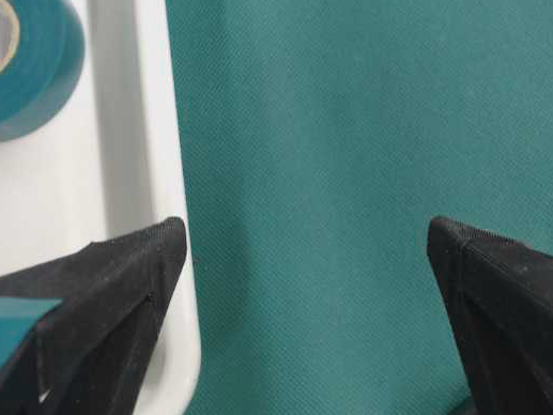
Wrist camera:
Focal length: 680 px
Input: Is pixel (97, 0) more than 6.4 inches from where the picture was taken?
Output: yes
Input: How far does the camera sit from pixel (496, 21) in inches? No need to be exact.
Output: 10
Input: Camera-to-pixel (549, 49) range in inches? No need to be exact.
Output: 10
